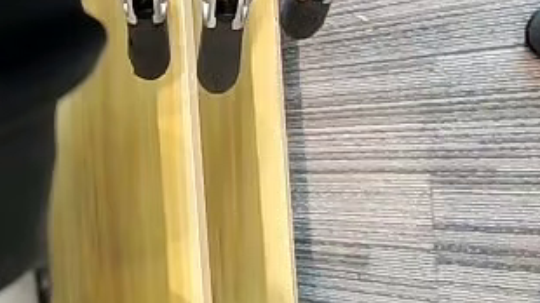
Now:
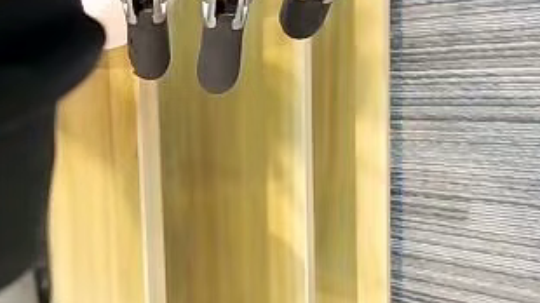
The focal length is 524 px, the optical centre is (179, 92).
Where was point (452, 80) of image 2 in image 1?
[345, 136]
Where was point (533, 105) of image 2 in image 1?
[415, 157]
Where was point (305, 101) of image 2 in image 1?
[197, 167]
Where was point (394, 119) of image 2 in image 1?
[298, 173]
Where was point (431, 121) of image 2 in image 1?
[331, 173]
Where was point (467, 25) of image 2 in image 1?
[355, 86]
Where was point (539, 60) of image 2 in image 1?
[415, 117]
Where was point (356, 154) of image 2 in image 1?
[262, 208]
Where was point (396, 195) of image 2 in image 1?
[304, 245]
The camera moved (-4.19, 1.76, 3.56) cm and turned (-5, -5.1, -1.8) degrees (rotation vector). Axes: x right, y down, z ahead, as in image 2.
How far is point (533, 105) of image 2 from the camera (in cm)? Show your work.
Same point in image 1: (415, 157)
Lens distortion: small
Without the rotation = (415, 157) rotated by (5, 5.1, 1.8) degrees = (470, 121)
Parallax in x = 470 - 533 = -63 px
Pixels from centre = 470 - 179 = 291 px
Depth = (focal length · move right - pixels from centre · move ahead) / parallax = (524 · (-4.19) - 291 · 3.56) / (-63) = (-2195.56 - 1035.96) / (-63) = -3231.52 / (-63) = 51.3 cm
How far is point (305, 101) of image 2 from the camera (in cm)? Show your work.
Same point in image 1: (197, 167)
Lens distortion: small
Without the rotation = (197, 167) rotated by (5, 5.1, 1.8) degrees = (242, 122)
Parallax in x = 242 - 305 = -63 px
Pixels from centre = 242 - 179 = 63 px
Depth = (focal length · move right - pixels from centre · move ahead) / parallax = (524 · (-4.19) - 63 · 3.56) / (-63) = (-2195.56 - 224.28) / (-63) = -2419.84 / (-63) = 38.4 cm
